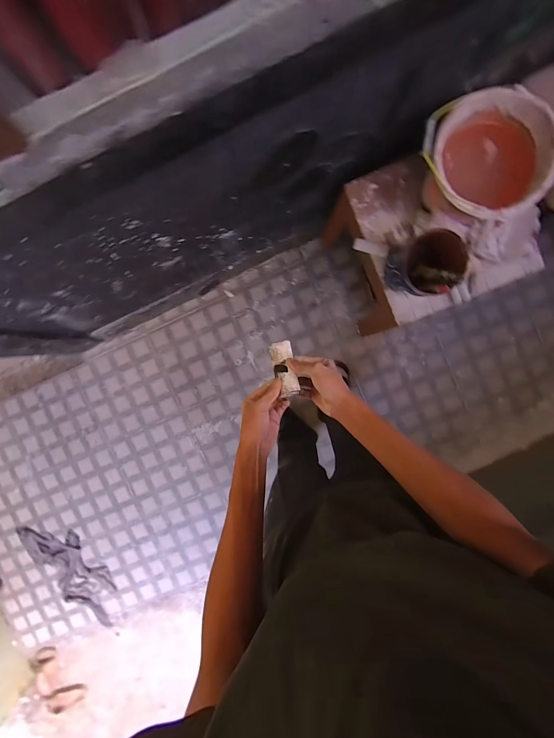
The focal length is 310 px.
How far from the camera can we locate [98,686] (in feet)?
5.173

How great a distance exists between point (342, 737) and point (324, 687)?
0.036 metres

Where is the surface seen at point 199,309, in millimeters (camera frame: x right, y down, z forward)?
(-359, -278, 1435)

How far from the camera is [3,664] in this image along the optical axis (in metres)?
1.430

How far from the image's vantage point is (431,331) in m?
1.377

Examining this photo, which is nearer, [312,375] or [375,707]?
[375,707]

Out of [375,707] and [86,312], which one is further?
[86,312]

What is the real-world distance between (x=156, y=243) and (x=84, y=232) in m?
0.202

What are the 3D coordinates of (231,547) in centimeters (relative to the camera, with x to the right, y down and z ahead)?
(-6.2, 24.0, 41.6)

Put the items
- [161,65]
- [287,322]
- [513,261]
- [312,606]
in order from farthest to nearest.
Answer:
[287,322]
[513,261]
[161,65]
[312,606]

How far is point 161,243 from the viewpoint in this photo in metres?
0.848

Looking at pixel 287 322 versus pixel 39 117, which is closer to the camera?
pixel 39 117

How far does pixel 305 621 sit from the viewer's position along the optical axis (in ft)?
0.918

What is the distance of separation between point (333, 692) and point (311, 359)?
0.415m

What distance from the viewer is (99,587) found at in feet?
4.964

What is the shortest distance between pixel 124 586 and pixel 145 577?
0.106m

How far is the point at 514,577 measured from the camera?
232mm

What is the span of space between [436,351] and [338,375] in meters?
1.088

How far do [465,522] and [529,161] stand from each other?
34.40 inches

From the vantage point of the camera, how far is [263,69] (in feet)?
1.483

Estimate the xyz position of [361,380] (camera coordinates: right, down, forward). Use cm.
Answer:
(39.0, 5.2, 143.3)

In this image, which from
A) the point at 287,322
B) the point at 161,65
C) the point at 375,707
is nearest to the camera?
the point at 375,707

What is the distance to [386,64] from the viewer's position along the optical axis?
569 millimetres
